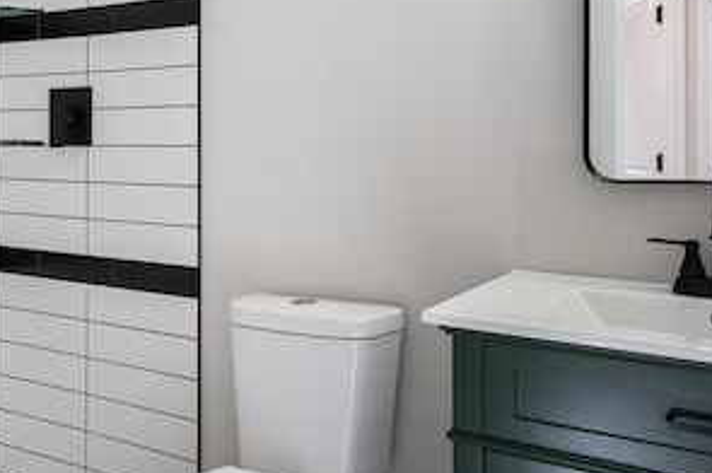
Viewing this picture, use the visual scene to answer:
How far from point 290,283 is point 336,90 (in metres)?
0.52

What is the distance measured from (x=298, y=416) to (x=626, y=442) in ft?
2.64

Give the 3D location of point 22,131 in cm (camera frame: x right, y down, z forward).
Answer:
(-109, -34, 265)

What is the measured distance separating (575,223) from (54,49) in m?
1.69

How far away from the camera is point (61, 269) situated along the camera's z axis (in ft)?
8.60

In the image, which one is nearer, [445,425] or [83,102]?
[445,425]

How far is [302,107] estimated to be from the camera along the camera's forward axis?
7.10ft

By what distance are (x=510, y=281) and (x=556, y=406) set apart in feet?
1.34

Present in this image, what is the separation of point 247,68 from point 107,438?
1212mm

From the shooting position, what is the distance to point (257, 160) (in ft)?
7.38

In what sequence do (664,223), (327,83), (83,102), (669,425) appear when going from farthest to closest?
(83,102) > (327,83) > (664,223) > (669,425)

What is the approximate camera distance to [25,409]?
2.76m

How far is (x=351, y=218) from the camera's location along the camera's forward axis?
6.98 ft

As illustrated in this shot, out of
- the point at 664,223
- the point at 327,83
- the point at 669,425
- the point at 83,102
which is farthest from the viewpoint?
the point at 83,102

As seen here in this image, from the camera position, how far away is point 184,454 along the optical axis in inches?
96.7

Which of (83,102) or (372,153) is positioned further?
(83,102)

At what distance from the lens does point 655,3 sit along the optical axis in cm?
171

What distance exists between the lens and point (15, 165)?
8.83 feet

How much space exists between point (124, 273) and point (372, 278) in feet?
2.69

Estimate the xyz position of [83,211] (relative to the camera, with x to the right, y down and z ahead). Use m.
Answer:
(-0.85, -0.08, 2.56)

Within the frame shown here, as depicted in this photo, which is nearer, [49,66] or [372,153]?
[372,153]

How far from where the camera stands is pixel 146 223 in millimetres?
2452

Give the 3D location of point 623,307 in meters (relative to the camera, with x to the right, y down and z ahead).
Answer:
(0.53, 0.13, 1.73)
